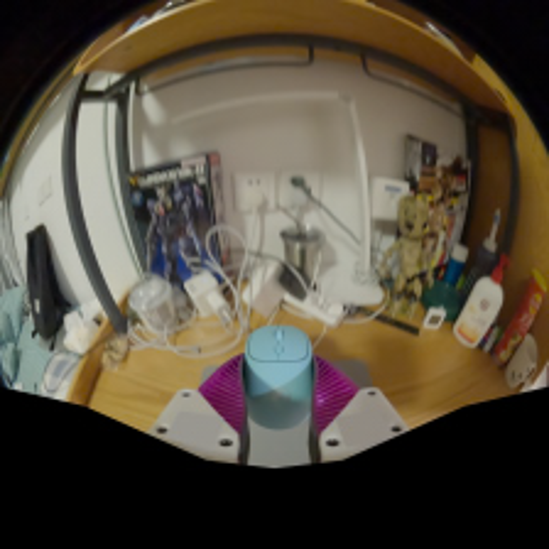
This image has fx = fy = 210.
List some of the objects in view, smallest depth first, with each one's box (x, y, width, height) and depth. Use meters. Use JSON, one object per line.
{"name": "wooden Groot figurine", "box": [380, 196, 54, 118], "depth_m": 0.333}
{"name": "clear plastic container", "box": [130, 274, 46, 59], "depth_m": 0.344}
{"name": "white charging cable", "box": [127, 225, 121, 133], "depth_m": 0.351}
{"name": "white charging cable", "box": [250, 250, 59, 44], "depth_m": 0.357}
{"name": "robot model kit box", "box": [130, 152, 100, 137], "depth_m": 0.366}
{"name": "white power adapter", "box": [243, 260, 41, 59], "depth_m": 0.377}
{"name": "white power strip", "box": [284, 292, 62, 36], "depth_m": 0.388}
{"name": "white power adapter", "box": [184, 272, 49, 54], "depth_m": 0.397}
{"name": "metal cup", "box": [279, 228, 45, 56], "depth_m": 0.400}
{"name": "white desk lamp", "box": [319, 96, 66, 210], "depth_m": 0.453}

